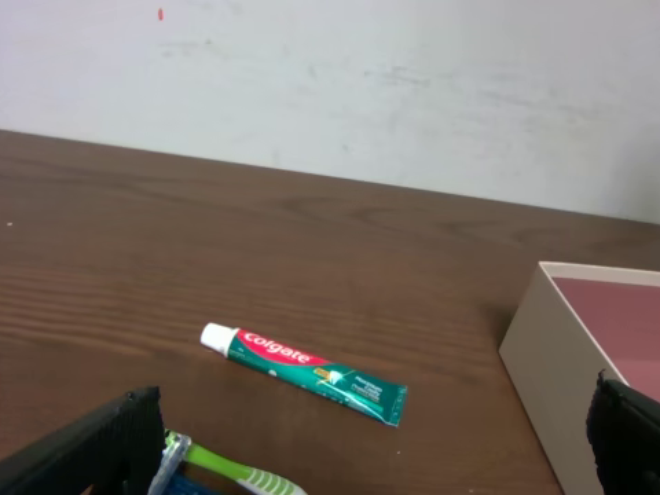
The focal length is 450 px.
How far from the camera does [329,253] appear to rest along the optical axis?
1.482ft

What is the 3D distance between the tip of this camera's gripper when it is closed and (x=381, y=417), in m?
0.207

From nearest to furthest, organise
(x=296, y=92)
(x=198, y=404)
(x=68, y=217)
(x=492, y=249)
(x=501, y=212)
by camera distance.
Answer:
(x=198, y=404) → (x=68, y=217) → (x=492, y=249) → (x=296, y=92) → (x=501, y=212)

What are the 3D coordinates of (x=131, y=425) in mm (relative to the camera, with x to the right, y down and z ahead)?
(-37, 34, 87)

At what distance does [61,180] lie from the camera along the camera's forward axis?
504 millimetres

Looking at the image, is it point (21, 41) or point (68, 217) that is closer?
point (68, 217)

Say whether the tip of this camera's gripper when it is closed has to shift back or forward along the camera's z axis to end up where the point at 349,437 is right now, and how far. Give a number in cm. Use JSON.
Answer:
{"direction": "forward", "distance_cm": 18.3}

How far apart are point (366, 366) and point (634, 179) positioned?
0.524 m

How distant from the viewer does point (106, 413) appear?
0.085 meters

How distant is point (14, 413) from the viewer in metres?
0.270

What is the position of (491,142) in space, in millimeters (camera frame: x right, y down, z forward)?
(215, -140, 578)

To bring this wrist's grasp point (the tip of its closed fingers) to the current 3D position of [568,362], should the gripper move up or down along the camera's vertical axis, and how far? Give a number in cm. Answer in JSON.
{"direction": "down", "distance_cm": 3.5}

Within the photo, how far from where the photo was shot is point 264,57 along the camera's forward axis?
1.737 ft

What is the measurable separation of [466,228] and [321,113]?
0.232m

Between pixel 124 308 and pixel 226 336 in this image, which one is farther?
pixel 124 308

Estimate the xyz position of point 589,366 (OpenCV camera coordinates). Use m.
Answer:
(0.146, 0.067, 0.239)

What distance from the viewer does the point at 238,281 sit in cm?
39.8

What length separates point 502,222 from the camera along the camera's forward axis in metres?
0.565

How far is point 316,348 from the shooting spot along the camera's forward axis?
34.0cm

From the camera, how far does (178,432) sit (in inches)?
10.61

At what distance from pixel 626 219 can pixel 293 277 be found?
0.531 metres

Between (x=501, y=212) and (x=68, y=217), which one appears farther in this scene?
(x=501, y=212)

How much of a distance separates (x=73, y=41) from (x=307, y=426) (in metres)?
0.505

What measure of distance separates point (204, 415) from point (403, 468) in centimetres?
12.6

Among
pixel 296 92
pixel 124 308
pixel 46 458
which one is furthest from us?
pixel 296 92

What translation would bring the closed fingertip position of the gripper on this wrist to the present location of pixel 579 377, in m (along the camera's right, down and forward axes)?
(0.137, 0.041, 0.150)

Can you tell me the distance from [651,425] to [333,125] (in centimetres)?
53.8
